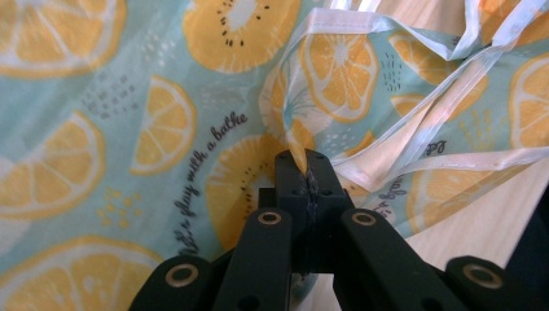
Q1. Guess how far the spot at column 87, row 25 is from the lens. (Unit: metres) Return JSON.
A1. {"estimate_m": 0.101}

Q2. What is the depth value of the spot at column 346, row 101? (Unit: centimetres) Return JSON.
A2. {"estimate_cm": 13.0}

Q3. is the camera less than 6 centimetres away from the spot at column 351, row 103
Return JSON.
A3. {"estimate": false}

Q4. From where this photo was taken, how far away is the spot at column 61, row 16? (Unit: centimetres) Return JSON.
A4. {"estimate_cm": 10.6}

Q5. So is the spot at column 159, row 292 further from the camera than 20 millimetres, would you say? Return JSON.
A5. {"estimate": true}

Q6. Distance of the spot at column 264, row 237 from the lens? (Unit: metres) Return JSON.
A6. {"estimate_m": 0.066}

